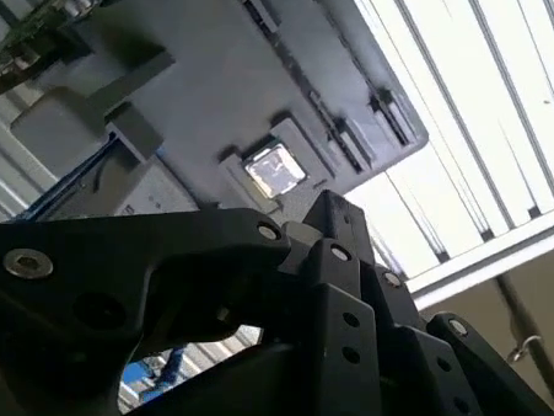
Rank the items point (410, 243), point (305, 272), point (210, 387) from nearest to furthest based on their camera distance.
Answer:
point (210, 387) → point (305, 272) → point (410, 243)

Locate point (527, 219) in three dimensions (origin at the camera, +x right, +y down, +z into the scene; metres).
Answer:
(0.199, 0.009, 0.370)

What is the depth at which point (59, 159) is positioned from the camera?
21.9 cm

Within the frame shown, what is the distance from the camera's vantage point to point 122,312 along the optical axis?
7.4cm

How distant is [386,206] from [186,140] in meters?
0.158

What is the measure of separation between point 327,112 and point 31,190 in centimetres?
24.1

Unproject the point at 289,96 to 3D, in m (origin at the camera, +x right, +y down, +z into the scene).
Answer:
(0.009, -0.075, 0.333)

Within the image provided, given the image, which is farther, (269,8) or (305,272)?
(269,8)

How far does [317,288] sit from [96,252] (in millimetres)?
41

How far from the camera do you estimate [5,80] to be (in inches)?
10.46

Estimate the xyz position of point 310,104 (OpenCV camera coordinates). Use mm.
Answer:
(23, -70, 333)

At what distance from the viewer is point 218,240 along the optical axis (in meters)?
0.099

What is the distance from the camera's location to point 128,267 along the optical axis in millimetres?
82

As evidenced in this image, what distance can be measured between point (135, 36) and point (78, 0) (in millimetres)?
69

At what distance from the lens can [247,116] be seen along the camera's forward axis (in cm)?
34.2

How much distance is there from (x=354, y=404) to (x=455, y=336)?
45 millimetres

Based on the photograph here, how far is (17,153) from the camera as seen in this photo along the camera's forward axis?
38.3 centimetres

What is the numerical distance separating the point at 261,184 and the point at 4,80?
0.164 meters

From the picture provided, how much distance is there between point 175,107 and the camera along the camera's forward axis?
0.344 metres

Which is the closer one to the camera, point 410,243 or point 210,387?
point 210,387

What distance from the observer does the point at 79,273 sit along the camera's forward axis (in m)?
0.076

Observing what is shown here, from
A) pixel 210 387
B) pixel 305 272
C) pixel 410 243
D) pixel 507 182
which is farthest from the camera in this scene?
pixel 410 243

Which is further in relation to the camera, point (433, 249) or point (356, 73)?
point (433, 249)
